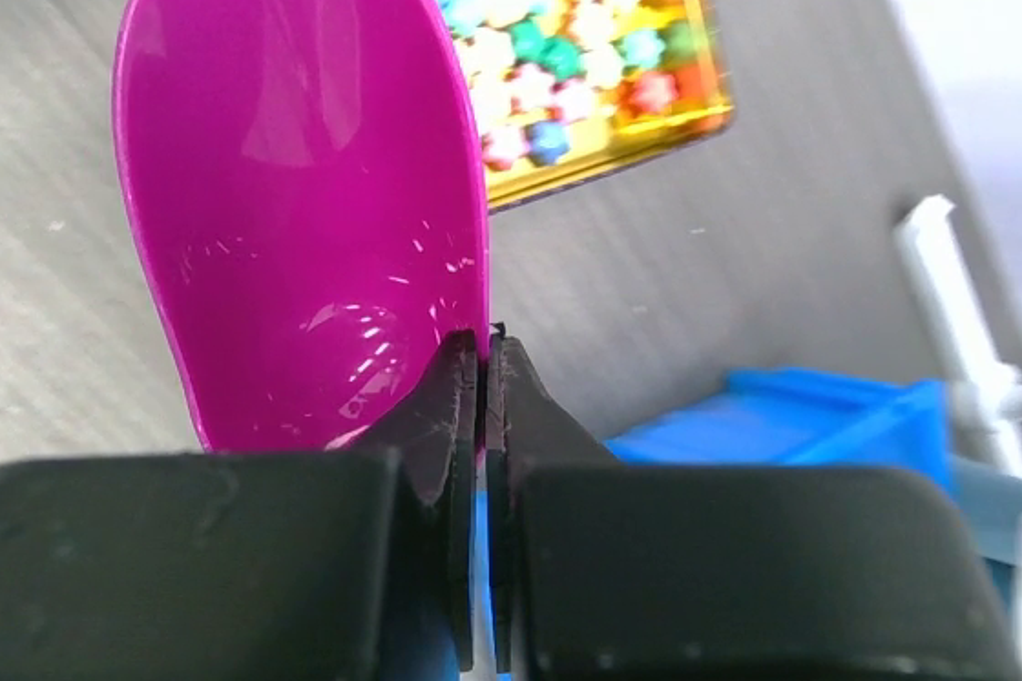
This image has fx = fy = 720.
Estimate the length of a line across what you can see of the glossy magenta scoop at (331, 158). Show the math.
True size ~ 5.7 cm
Edge pixels: (125, 203), (473, 128)
Size in pixels = sqrt((473 - 125)**2 + (203 - 128)**2) = 356 px
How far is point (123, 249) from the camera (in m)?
0.278
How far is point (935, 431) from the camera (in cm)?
36.8
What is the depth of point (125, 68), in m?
0.102
